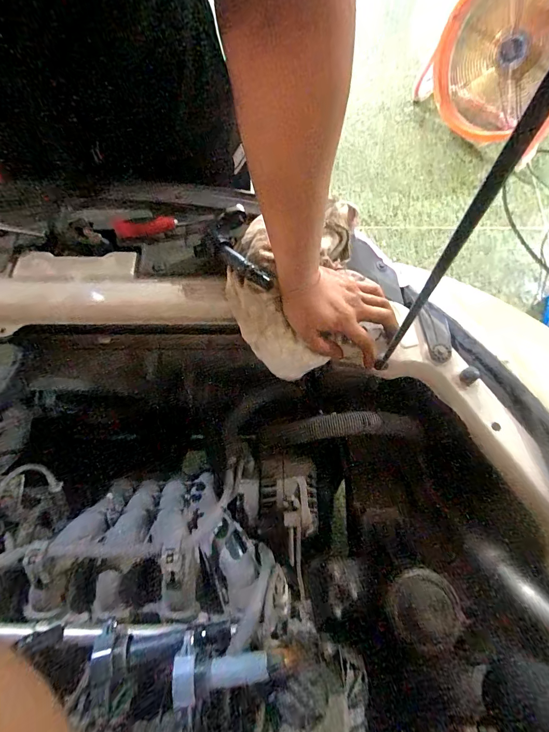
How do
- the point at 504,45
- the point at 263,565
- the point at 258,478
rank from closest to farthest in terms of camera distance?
the point at 263,565 < the point at 258,478 < the point at 504,45

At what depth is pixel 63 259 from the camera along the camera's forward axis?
1.698ft

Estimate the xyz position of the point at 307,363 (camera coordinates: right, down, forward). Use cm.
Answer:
(4.7, -0.3, 49.0)

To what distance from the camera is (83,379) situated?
21.50 inches

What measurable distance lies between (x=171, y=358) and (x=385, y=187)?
4.146 ft

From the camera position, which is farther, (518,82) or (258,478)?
(518,82)

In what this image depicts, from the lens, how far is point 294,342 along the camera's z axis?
0.477 meters

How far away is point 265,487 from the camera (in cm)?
52.2

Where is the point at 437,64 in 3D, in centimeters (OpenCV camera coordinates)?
(63.7, -117.5, 135.9)

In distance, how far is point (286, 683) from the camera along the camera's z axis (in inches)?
13.45

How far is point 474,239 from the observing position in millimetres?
1377

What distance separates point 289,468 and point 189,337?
0.879 ft

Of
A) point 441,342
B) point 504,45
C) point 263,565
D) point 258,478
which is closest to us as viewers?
point 263,565

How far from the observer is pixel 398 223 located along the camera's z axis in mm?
1376

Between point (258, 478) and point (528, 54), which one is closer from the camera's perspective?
point (258, 478)

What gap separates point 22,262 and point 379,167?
1.395 m

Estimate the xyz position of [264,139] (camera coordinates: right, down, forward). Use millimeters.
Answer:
(-8, -186, 286)

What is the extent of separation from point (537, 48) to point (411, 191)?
57.7cm

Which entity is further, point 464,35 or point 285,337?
point 464,35

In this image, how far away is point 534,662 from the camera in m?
0.401

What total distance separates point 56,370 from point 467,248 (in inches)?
58.00

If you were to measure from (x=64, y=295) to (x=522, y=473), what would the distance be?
25.86 inches

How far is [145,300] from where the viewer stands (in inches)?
20.34
